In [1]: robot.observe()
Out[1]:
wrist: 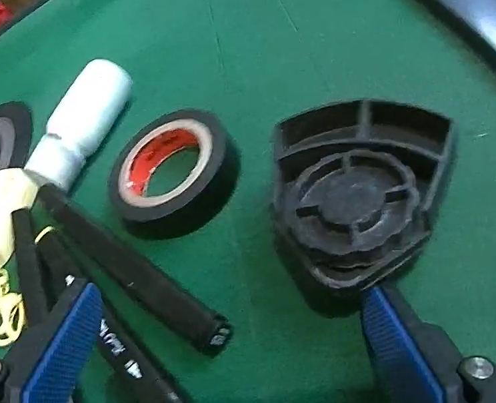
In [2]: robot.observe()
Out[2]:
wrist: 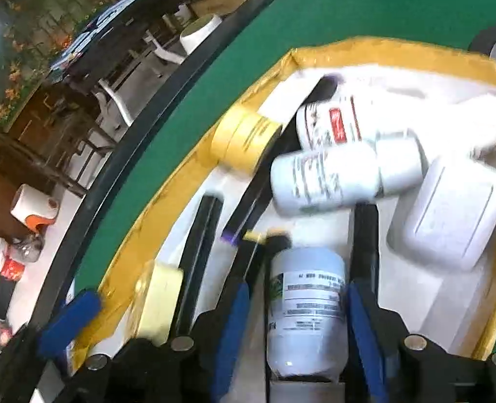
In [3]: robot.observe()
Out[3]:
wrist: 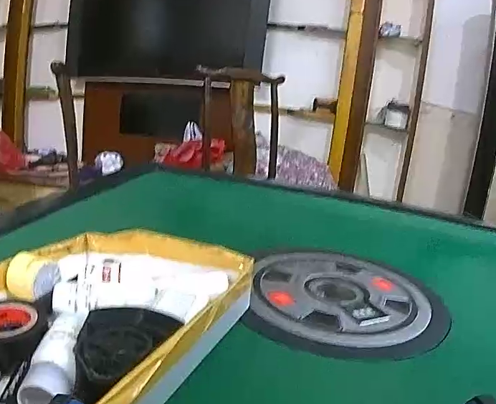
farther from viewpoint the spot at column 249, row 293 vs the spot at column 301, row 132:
The spot at column 301, row 132
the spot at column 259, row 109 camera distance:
243 cm
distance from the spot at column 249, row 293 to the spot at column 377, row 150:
208 cm
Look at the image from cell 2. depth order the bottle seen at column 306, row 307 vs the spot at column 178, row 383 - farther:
The bottle seen at column 306, row 307
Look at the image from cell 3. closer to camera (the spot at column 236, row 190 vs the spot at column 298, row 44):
The spot at column 236, row 190
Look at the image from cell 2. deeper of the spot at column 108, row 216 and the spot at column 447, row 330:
The spot at column 108, row 216
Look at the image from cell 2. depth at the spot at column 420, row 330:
12 cm
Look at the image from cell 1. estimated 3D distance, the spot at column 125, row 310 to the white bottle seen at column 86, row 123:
11 cm
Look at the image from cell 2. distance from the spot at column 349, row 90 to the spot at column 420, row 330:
17 cm
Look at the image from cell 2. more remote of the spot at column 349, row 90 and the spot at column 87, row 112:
The spot at column 87, row 112
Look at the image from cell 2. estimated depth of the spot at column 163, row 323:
16 cm
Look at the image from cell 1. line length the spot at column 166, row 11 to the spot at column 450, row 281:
29 cm
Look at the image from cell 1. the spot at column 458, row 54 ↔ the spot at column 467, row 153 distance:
6 cm
